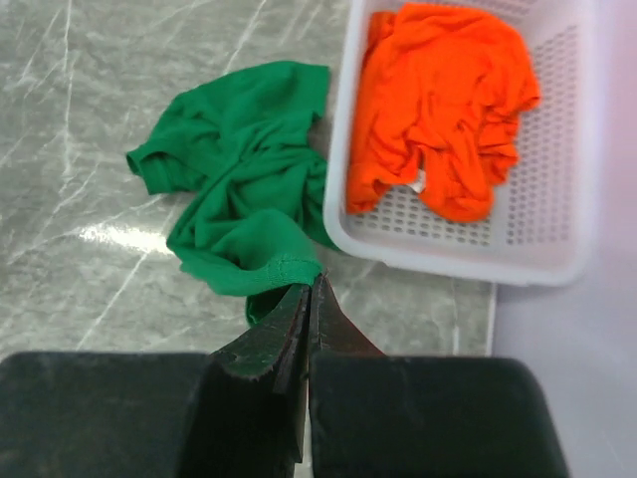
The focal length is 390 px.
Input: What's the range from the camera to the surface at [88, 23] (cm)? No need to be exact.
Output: 45 cm or so.
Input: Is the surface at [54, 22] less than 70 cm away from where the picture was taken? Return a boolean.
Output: true
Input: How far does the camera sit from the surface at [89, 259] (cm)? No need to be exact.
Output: 42 cm from the camera.
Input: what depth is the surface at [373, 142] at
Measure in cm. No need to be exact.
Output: Close to 44 cm.
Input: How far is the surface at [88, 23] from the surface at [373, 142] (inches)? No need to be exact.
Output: Estimated: 14 in.
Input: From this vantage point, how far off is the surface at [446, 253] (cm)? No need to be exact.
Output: 46 cm.
